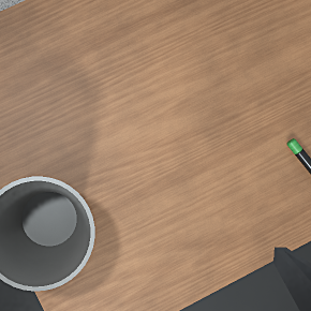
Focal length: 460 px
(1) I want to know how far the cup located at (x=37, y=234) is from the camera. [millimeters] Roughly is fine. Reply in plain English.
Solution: From the lens, the cup located at (x=37, y=234) is about 413mm away.
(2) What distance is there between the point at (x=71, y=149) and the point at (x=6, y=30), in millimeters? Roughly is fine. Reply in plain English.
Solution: Between the point at (x=71, y=149) and the point at (x=6, y=30), the distance is 124mm.
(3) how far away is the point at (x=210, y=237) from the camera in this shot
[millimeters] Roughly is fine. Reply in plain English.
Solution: The distance from the camera to the point at (x=210, y=237) is 440mm.
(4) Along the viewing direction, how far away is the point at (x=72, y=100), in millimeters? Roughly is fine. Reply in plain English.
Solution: Looking through the camera, the point at (x=72, y=100) is about 426mm away.
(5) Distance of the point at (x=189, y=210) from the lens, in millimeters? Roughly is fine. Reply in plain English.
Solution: From the lens, the point at (x=189, y=210) is about 438mm away.
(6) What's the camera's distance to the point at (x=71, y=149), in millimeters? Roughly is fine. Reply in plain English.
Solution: The distance from the camera to the point at (x=71, y=149) comes out to 424mm.
